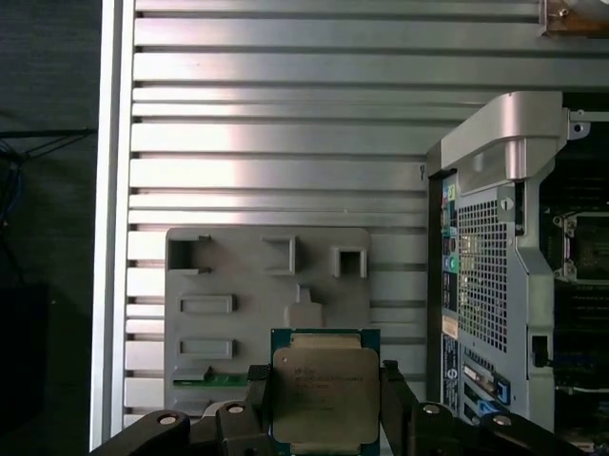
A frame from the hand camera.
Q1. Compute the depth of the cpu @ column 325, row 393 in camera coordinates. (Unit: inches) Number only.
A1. 5.9

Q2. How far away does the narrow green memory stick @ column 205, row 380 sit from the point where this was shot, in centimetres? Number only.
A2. 38.1

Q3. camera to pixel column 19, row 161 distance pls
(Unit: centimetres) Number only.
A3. 116.3

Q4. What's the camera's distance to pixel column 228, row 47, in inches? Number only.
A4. 16.5

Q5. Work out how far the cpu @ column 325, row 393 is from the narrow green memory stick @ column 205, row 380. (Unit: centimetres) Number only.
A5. 26.9

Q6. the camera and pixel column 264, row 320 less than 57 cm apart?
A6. yep

